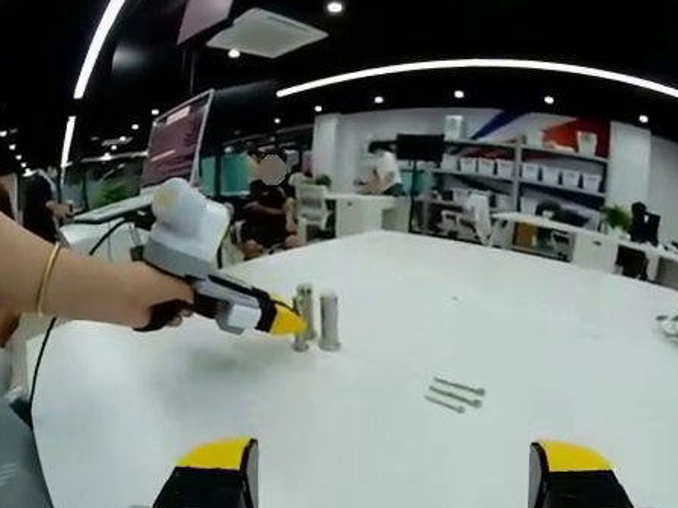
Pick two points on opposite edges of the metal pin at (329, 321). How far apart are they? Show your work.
Real size ≈ 6.8 cm
Edges: (329, 291), (329, 351)
Apparent size = 351 − 291 = 60 px
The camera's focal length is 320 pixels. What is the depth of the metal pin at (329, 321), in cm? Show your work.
Depth = focal length × real size / apparent size = 320 × 6.8 / 60 = 36.3 cm
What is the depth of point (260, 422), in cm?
24.0
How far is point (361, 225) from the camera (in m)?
3.543
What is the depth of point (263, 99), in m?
1.563
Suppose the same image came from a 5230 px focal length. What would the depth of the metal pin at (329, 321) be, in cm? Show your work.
Depth = focal length × real size / apparent size = 5230 × 6.8 / 60 = 592.7 cm
